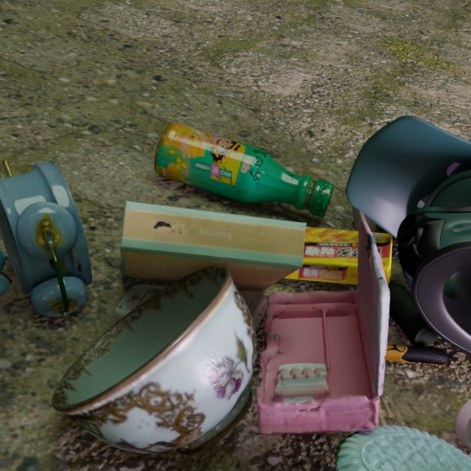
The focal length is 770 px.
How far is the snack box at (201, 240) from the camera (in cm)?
68.4
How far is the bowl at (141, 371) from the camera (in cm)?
58.0
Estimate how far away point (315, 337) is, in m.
0.584
